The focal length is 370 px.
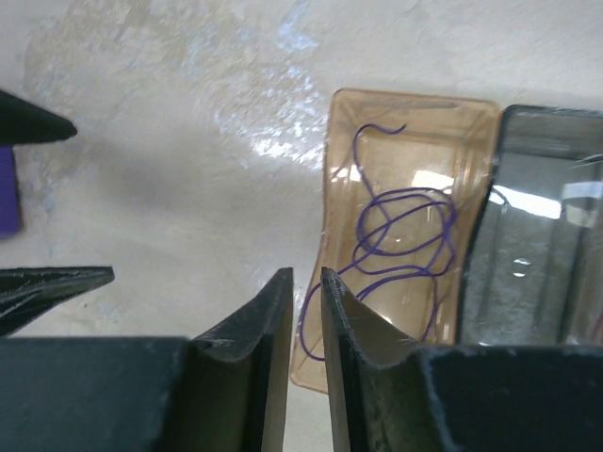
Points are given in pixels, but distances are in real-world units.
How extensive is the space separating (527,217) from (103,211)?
318mm

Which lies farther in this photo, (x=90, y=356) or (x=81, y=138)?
(x=81, y=138)

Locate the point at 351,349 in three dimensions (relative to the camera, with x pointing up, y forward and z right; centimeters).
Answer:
(-2.5, 7.7, 0.9)

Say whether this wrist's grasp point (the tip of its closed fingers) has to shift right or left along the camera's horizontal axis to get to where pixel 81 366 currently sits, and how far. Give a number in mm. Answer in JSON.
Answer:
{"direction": "left", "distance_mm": 18}

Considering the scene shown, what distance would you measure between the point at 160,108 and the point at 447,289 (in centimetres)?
25.2

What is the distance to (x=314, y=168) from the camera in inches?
10.30

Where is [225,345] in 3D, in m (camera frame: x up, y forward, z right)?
(-0.022, 0.073, -0.016)

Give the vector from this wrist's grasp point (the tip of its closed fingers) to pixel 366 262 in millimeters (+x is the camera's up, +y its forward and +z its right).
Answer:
(-3, 106, 41)

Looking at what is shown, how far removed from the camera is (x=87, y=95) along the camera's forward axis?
30.6cm

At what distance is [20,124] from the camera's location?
194 millimetres

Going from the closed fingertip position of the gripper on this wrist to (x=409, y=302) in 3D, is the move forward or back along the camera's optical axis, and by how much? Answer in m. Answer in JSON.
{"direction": "forward", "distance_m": 0.100}

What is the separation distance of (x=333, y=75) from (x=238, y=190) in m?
0.106

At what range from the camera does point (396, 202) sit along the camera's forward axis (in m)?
0.248

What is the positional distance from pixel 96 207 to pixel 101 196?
11mm

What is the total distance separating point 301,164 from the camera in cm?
26.4

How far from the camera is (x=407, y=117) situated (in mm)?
244

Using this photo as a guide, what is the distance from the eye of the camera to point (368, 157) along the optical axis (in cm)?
25.1

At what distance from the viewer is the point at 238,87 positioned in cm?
27.2

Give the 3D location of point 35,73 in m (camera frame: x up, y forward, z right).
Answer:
(0.137, 0.318, -0.238)

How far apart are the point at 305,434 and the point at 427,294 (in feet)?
0.455

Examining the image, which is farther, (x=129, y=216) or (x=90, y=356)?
(x=129, y=216)

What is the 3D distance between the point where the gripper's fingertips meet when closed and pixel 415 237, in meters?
0.122

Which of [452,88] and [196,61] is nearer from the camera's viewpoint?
[452,88]

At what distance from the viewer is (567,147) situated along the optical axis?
0.724ft

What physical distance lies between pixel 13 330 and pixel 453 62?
0.936 ft

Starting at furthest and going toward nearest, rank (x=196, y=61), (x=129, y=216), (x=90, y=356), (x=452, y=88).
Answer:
1. (x=129, y=216)
2. (x=196, y=61)
3. (x=452, y=88)
4. (x=90, y=356)

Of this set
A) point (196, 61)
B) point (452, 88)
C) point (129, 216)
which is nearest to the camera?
point (452, 88)
